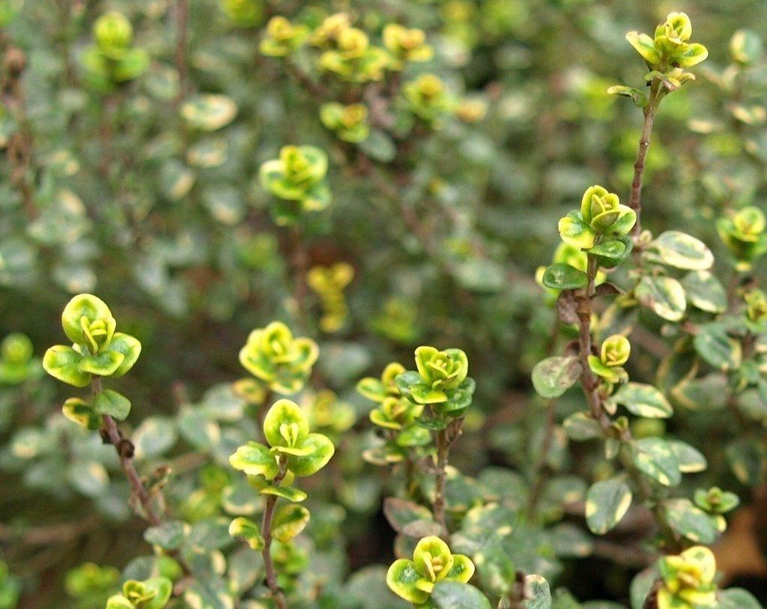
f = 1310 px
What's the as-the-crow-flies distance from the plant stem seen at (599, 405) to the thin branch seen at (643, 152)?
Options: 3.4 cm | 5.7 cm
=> 3.4 cm
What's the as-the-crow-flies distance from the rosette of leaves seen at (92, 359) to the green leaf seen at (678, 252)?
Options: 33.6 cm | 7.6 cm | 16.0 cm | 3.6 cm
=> 7.6 cm
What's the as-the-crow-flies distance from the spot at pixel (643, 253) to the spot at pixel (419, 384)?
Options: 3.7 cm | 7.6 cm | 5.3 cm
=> 3.7 cm
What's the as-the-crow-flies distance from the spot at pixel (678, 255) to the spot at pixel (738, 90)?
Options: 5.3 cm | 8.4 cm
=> 5.3 cm
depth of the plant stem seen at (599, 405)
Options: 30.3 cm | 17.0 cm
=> 17.0 cm
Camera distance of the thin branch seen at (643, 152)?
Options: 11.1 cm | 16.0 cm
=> 16.0 cm
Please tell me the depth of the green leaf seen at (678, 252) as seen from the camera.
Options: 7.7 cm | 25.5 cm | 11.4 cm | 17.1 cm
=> 17.1 cm
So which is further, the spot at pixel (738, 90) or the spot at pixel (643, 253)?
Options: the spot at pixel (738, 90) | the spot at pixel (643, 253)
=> the spot at pixel (738, 90)
